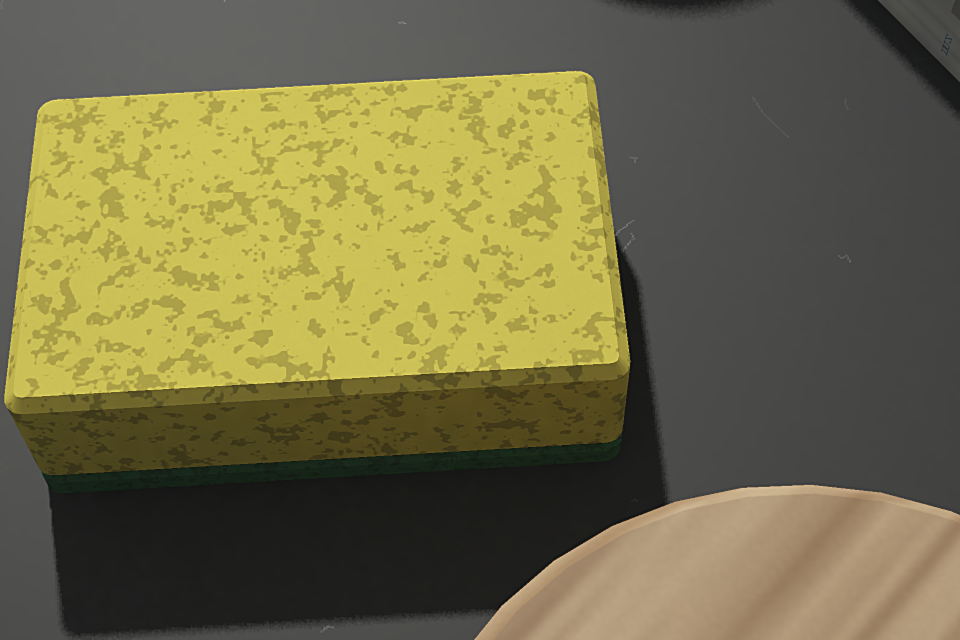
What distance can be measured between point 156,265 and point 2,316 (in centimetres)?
5.0

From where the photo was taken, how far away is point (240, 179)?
290 mm

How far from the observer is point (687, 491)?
29.0 cm

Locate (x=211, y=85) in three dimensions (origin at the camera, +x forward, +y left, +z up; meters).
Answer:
(0.344, 0.057, 0.050)

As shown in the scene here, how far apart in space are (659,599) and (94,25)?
0.781 ft

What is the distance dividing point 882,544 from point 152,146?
0.572 feet

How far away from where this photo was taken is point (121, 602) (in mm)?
280

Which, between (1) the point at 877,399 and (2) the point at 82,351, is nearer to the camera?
(2) the point at 82,351

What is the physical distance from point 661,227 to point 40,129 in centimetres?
12.0

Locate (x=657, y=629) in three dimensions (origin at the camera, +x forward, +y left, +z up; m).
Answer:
(0.157, -0.017, -0.030)

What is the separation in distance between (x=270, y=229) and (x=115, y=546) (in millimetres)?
62

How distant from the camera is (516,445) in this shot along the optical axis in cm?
28.5

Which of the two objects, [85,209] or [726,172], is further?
[726,172]

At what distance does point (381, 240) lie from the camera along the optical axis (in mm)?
282

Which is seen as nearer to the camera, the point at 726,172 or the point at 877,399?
the point at 877,399

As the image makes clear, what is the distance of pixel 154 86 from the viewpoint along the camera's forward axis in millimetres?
344

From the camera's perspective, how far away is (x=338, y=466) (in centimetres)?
28.8

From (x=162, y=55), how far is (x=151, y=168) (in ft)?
0.21

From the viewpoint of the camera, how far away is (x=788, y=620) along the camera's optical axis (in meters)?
0.16

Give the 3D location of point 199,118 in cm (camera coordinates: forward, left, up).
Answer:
(29.8, 5.1, 3.7)

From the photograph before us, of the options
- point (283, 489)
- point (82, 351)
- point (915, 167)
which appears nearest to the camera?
point (82, 351)

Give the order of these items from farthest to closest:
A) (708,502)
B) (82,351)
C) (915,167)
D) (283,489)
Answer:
(915,167)
(283,489)
(82,351)
(708,502)

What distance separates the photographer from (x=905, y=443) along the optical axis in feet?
0.97
